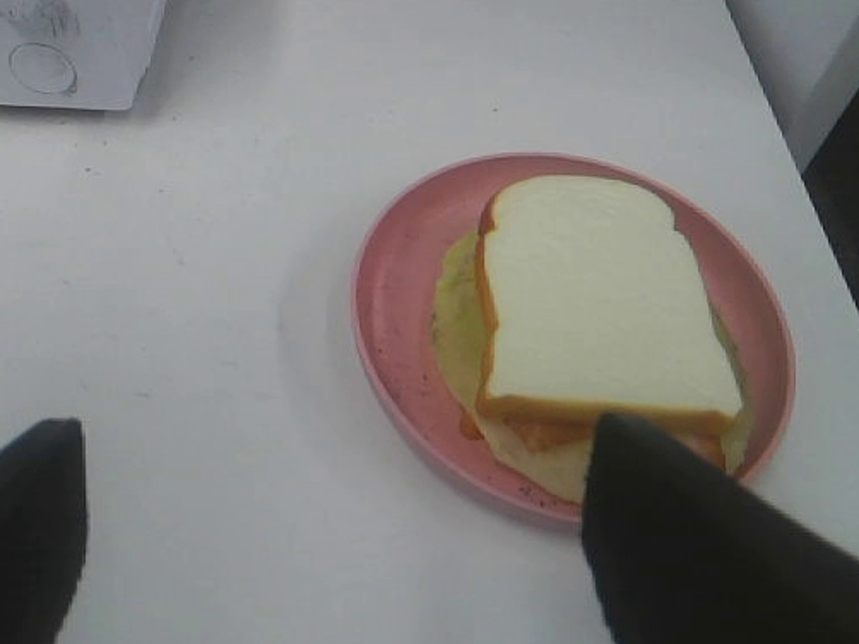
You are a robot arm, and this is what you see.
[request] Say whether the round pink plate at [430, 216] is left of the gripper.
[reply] no
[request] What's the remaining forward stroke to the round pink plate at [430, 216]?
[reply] roughly 33.6 cm
